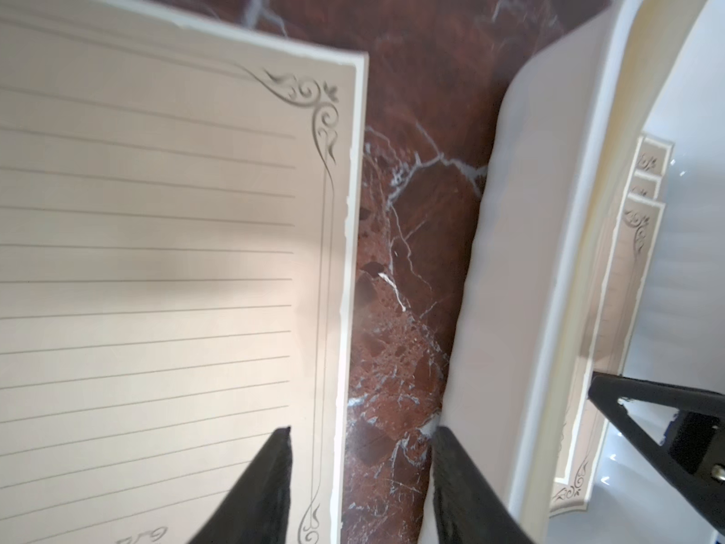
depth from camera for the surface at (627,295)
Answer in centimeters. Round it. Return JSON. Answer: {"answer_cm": 26}
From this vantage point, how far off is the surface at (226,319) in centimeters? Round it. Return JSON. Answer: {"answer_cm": 14}
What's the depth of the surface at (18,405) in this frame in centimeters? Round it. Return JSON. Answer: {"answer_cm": 11}
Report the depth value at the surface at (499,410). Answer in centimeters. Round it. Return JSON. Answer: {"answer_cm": 13}
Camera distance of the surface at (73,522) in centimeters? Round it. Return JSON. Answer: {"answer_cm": 12}
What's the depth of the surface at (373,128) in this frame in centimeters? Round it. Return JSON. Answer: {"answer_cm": 15}
